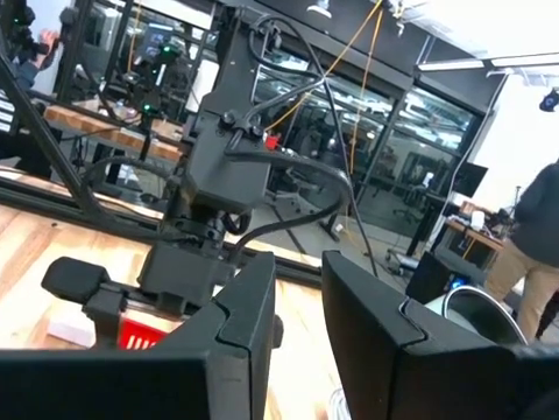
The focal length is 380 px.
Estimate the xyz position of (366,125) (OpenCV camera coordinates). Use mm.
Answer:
(1067, -1044, 4703)

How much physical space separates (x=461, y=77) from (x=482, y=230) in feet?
7.42

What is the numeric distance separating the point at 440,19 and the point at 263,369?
198.86 inches

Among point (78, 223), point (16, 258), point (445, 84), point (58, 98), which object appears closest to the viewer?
point (16, 258)

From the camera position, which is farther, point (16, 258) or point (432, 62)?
point (432, 62)

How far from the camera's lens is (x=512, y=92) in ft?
15.07

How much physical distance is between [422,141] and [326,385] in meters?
4.79

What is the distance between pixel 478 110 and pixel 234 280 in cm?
549.0

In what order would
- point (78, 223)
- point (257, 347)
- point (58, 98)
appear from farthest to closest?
point (58, 98), point (78, 223), point (257, 347)

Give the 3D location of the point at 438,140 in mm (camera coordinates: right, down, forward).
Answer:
(2009, -879, 4831)

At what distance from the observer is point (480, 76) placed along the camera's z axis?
4.72 metres

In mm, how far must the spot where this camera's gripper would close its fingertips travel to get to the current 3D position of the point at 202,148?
184

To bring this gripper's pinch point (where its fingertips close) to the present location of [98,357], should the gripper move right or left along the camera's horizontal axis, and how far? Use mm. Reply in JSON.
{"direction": "left", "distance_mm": 25}

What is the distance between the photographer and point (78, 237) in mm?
593

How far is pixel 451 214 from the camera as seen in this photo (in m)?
3.76

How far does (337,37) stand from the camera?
172.01 inches

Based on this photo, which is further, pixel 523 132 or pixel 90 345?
pixel 523 132

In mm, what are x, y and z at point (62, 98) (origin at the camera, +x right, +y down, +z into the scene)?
(-960, -492, 1641)

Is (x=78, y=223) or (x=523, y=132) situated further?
(x=523, y=132)

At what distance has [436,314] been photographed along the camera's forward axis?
6.9 cm

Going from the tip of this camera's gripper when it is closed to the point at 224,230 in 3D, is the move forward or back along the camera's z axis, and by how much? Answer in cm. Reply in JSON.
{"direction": "forward", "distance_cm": 21.7}

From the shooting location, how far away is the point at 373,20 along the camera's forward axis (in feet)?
14.45

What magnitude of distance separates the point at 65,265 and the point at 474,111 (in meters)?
5.38

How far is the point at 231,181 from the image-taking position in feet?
0.89

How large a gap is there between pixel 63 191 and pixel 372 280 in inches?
28.60

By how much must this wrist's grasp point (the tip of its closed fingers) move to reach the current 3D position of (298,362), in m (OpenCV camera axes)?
(0.017, 0.184, 0.396)

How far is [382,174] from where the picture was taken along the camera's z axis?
486.1 cm
